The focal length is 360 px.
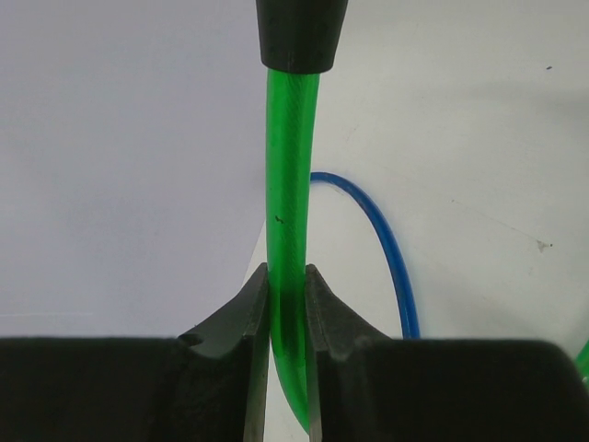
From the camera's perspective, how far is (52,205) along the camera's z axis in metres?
0.499

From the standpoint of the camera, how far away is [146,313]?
613 millimetres

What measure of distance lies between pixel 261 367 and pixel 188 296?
578 millimetres

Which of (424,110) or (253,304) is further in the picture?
(424,110)

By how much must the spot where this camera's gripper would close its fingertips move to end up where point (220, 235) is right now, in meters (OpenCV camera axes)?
(-0.126, -0.004, 0.453)

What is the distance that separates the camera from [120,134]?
0.493m

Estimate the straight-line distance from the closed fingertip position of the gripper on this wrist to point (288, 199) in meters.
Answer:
0.057

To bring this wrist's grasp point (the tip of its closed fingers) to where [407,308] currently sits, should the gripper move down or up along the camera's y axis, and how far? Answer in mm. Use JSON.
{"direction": "down", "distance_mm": 45}

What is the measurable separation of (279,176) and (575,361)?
0.604ft

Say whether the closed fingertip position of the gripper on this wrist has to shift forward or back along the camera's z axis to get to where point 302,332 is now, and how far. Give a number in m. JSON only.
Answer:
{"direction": "back", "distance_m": 0.032}

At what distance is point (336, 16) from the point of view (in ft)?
0.239

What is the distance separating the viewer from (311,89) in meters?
0.084

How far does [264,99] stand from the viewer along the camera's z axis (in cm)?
54.0

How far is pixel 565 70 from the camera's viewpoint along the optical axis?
0.696 ft

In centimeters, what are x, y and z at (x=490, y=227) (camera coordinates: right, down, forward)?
(12.9, 0.1, 23.6)

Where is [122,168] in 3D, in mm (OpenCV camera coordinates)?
(-251, -84, 511)

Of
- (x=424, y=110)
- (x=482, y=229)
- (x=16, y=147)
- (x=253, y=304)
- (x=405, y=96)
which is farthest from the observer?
(x=16, y=147)

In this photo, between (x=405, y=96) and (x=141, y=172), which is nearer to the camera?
(x=405, y=96)

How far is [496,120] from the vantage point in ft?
0.813

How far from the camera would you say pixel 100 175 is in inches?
19.88

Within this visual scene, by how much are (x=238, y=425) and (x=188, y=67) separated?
1.688 feet

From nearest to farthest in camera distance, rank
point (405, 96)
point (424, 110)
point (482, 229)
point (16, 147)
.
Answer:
point (482, 229) < point (424, 110) < point (405, 96) < point (16, 147)

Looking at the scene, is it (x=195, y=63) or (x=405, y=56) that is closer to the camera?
(x=405, y=56)

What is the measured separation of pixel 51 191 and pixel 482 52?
0.539 m

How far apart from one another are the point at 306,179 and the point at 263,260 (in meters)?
0.497

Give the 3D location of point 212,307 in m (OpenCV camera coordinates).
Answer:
(-0.156, 0.147, 0.652)

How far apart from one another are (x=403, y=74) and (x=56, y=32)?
16.26 inches
